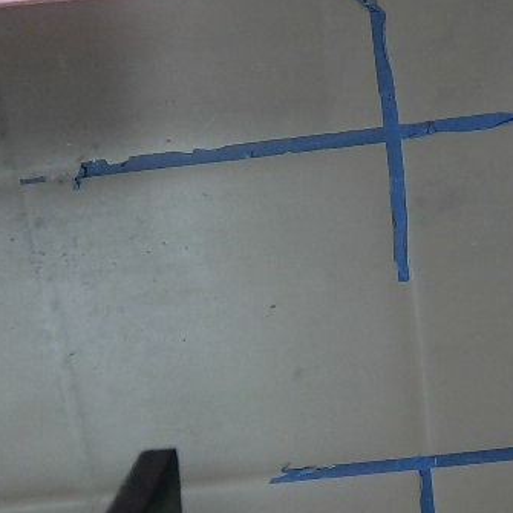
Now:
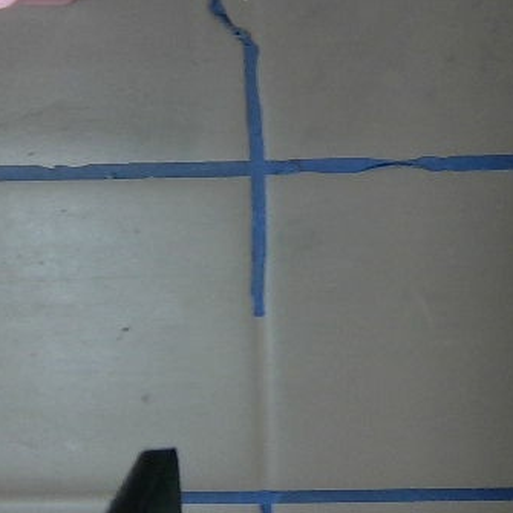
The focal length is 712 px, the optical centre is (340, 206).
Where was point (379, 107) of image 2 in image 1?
[508, 61]
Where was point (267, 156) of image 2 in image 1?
[401, 121]
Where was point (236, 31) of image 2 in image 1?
out of view
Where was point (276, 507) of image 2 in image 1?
[435, 472]
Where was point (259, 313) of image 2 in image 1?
[404, 278]
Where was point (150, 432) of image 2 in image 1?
[305, 408]
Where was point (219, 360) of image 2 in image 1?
[366, 329]
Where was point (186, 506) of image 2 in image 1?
[343, 480]
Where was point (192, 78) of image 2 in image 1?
[322, 51]
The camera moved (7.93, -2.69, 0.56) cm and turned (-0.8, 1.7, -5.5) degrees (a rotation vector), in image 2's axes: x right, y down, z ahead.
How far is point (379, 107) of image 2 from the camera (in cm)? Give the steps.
Match in image 1: (508, 61)
Lens distortion: small
Without the rotation = (508, 61) rotated by (0.8, -1.7, 5.5) degrees = (500, 67)
Parallax in x = 500 - 379 = 121 px
Pixels from centre = 500 - 340 = 160 px
Depth = (focal length × move right - pixels from centre × move ahead) / parallax = (712 × 7.93 - 160 × 0.56) / 121 = (5646.16 - 89.6) / 121 = 5556.56 / 121 = 45.9 cm
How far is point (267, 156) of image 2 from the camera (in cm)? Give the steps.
Match in image 1: (401, 121)
Lens distortion: small
Without the rotation = (401, 121) rotated by (0.8, -1.7, 5.5) degrees = (388, 116)
Parallax in x = 388 - 267 = 121 px
Pixels from centre = 388 - 340 = 48 px
Depth = (focal length × move right - pixels from centre × move ahead) / parallax = (712 × 7.93 - 48 × 0.56) / 121 = (5646.16 - 26.88) / 121 = 5619.28 / 121 = 46.4 cm
